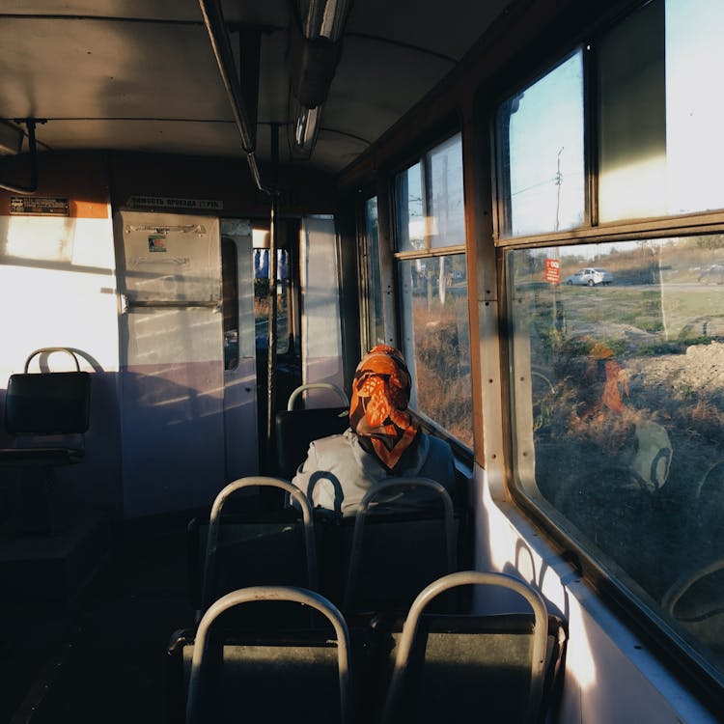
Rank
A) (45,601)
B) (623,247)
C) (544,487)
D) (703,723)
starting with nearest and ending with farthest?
1. (703,723)
2. (623,247)
3. (544,487)
4. (45,601)

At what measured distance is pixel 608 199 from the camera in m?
1.79

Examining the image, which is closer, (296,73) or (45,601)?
(296,73)

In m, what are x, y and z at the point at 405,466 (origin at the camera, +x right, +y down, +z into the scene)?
(0.17, 0.41, 2.74)

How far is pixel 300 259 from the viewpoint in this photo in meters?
5.53

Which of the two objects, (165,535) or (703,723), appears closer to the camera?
(703,723)

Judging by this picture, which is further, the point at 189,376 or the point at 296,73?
the point at 189,376

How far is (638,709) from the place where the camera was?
152 cm

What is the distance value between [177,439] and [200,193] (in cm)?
186

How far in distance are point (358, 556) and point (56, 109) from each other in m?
2.92

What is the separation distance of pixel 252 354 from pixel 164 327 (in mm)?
724

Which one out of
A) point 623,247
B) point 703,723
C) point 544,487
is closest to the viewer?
point 703,723

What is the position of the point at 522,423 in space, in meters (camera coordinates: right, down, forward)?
(0.61, 0.23, 2.62)

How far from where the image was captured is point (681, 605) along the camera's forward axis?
1.59 m

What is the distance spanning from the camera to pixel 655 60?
1.57 meters

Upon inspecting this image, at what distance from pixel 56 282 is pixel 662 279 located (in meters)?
4.37

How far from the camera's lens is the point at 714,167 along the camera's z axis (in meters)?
1.37

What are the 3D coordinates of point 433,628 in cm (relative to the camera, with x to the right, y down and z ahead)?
(15, 57, 148)

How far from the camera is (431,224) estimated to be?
3520 millimetres

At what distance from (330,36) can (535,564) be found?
1.72 meters

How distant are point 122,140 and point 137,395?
179 cm

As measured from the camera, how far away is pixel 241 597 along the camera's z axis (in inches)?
56.4

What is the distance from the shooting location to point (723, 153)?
1344 millimetres
